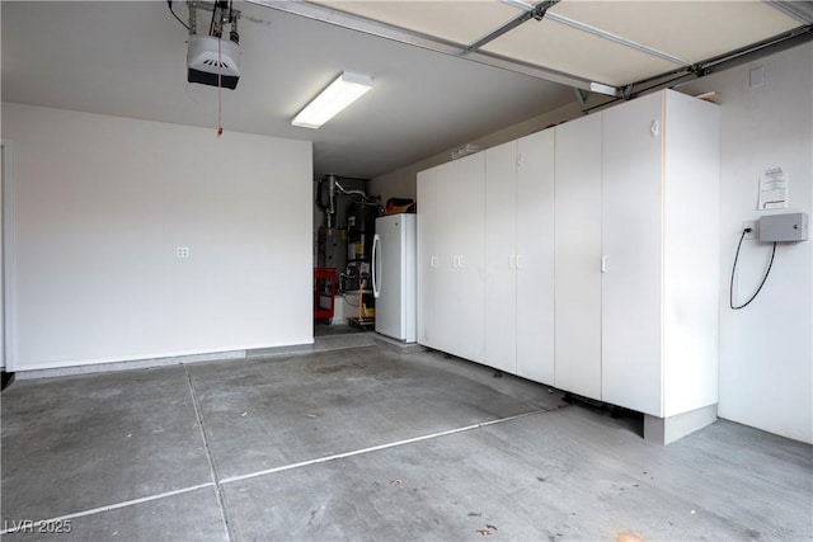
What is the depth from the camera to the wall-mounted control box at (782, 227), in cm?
274.2
